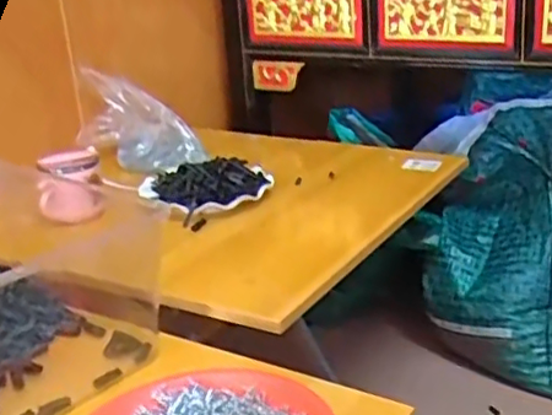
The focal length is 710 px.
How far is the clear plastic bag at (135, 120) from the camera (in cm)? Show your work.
Edge pixels: (82, 76), (204, 147)
Real size ≈ 23.0 cm
Apparent size = √((204 - 82)² + (147 - 76)²) = 141 px
Distance = focal length · real size / apparent size = 710 · 23.0 / 141 = 115.8 cm
